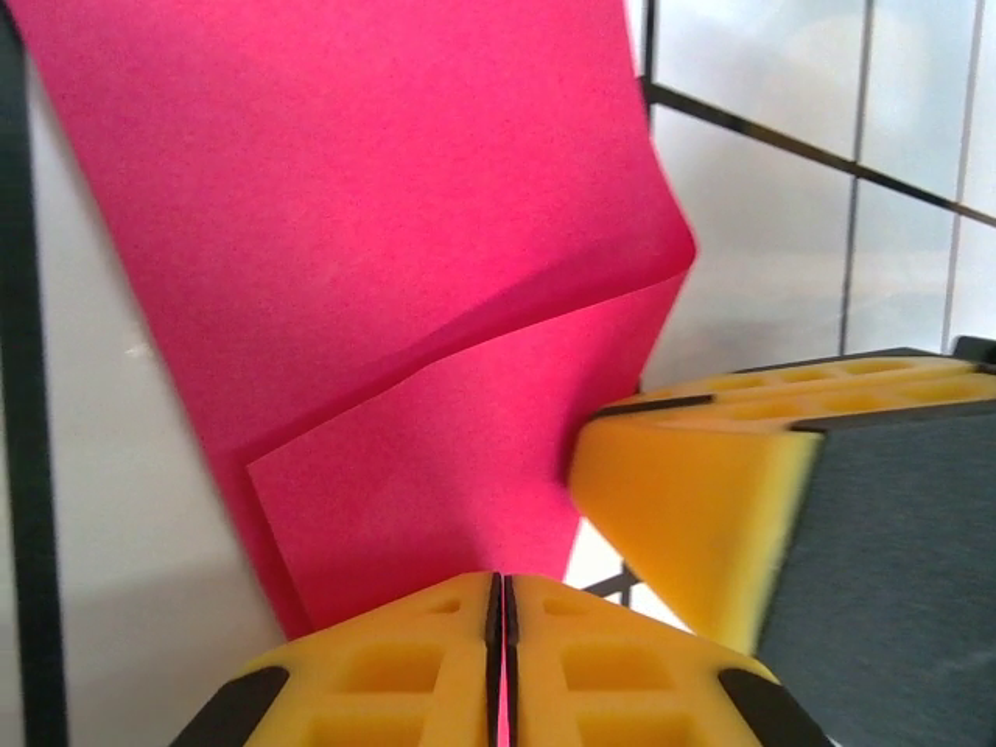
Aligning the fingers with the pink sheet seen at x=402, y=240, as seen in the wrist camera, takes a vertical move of 5.0 centimeters up.
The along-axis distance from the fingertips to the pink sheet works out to 2.0 centimeters.
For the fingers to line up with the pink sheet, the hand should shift 1.5 centimeters to the left.
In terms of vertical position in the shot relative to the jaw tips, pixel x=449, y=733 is further down.
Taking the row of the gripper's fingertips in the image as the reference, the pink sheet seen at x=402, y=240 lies above it.
